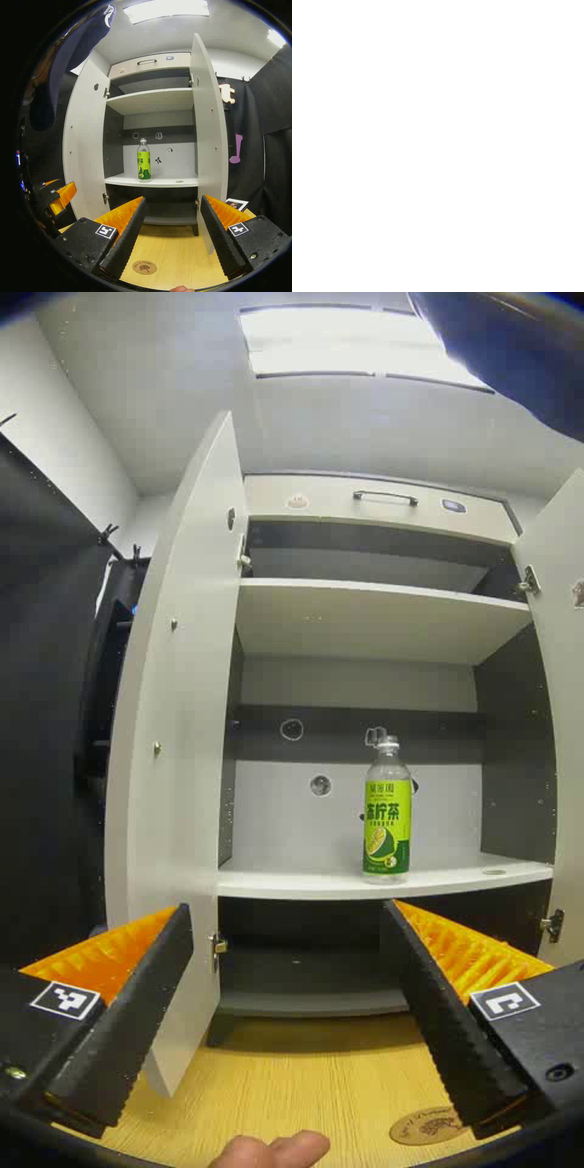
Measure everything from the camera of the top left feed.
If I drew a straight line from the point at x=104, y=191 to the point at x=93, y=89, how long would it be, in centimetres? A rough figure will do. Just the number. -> 58
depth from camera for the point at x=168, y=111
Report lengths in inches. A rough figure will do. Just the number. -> 30
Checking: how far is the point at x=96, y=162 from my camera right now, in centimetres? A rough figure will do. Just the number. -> 56
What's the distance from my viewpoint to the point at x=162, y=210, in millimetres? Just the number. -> 565
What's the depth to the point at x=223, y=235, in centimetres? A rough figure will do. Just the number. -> 5
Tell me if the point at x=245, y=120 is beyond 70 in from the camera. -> no
